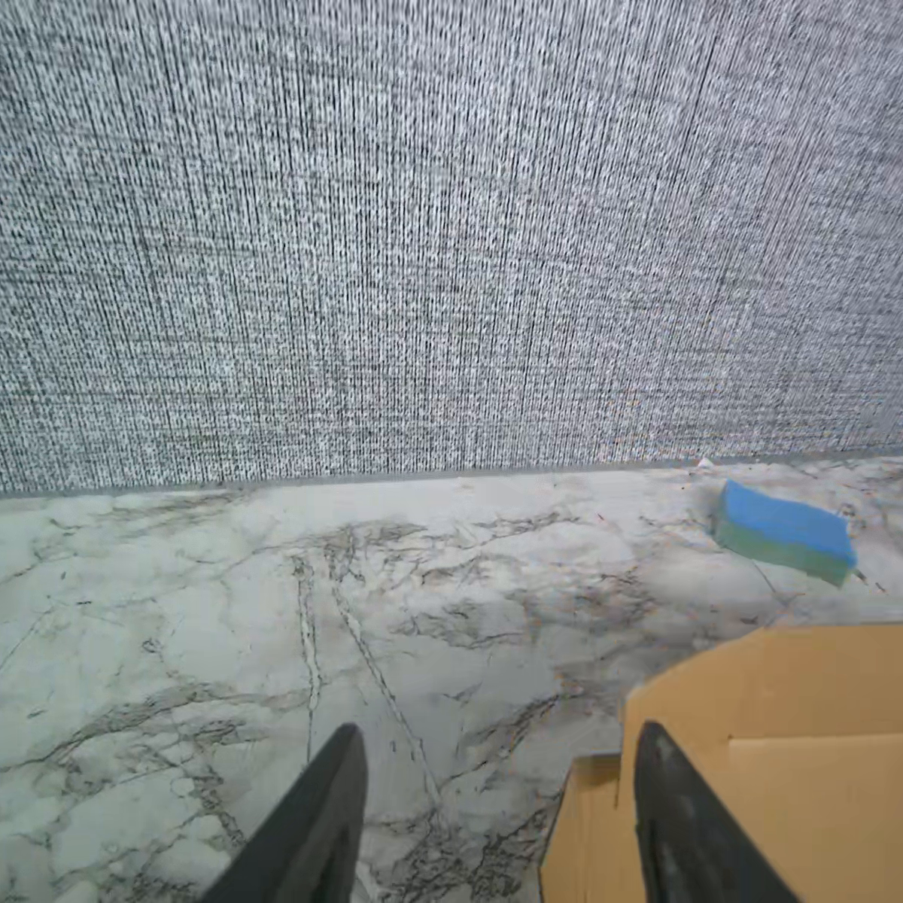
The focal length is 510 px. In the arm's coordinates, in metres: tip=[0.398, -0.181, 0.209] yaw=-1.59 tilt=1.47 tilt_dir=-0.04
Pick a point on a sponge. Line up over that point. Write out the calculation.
Sponge: pixel (793, 534)
Spot straight below the gripper: below the image
Offset right in the image ≈ 0.288 m
Offset up in the image ≈ 0.286 m
Image right, in the arm's axes = (cos(yaw), sin(yaw)) = (cos(-1.59), sin(-1.59)) = (-0.019, -1.000)
Image up, in the arm's axes = (-sin(yaw), cos(yaw)) = (1.000, -0.019)
Move = offset right × image right + offset up × image up = 0.288 × (-0.019, -1.000) + 0.286 × (1.000, -0.019) = (0.281, -0.293) m
New position = tip + move = (0.398, -0.181) + (0.281, -0.293) = (0.679, -0.474) m
Distance to move = √(0.281² + (-0.293)²) = 0.406 m
Lined up before moving (within 0.02 m)? 0.406 ≥ 0.02, so no
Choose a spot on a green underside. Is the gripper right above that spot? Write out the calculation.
Green underside: pixel (738, 537)
Spot straight below the gripper: below the image
Offset right in the image ≈ 0.244 m
Offset up in the image ≈ 0.292 m
Image right, in the arm's axes = (cos(yaw), sin(yaw)) = (cos(-1.59), sin(-1.59)) = (-0.019, -1.000)
Image up, in the arm's axes = (-sin(yaw), cos(yaw)) = (1.000, -0.019)
Move = offset right × image right + offset up × image up = 0.244 × (-0.019, -1.000) + 0.292 × (1.000, -0.019) = (0.287, -0.250) m
New position = tip + move = (0.398, -0.181) + (0.287, -0.250) = (0.685, -0.431) m
Distance to move = √(0.287² + (-0.250)²) = 0.381 m
Lined up (within 0.02 m)? 0.381 ≥ 0.02, so no
